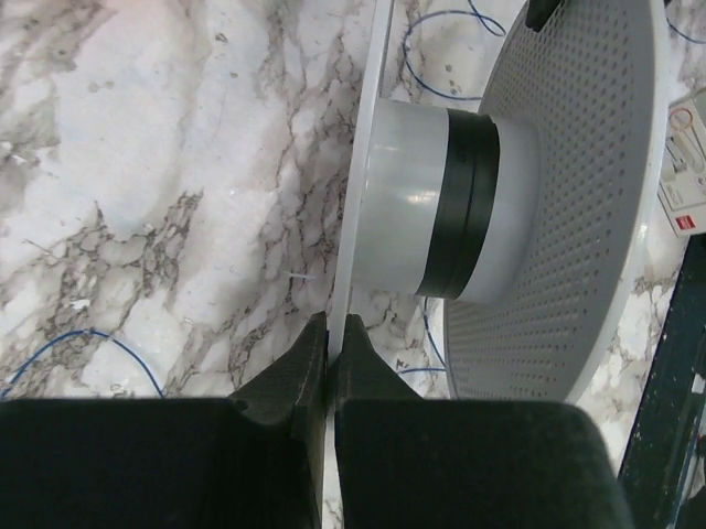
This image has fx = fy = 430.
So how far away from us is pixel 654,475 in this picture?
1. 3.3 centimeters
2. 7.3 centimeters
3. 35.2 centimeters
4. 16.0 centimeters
3
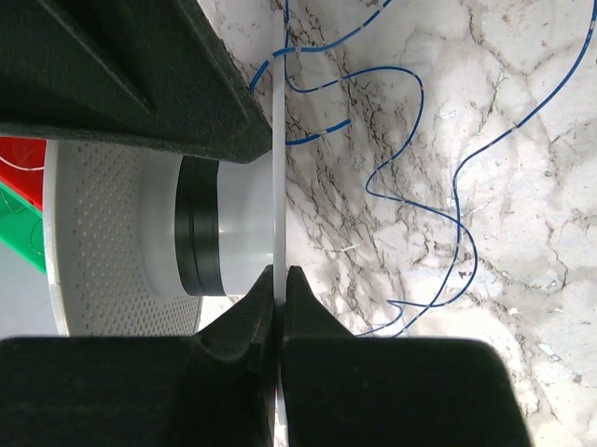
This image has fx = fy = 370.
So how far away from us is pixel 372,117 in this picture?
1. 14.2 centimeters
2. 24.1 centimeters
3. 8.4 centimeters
2
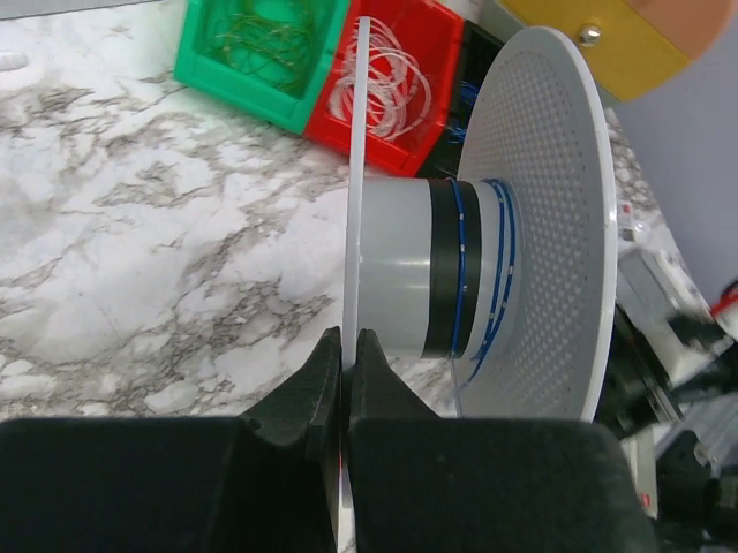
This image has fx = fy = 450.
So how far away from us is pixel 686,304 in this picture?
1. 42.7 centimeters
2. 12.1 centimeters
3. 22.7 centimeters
3
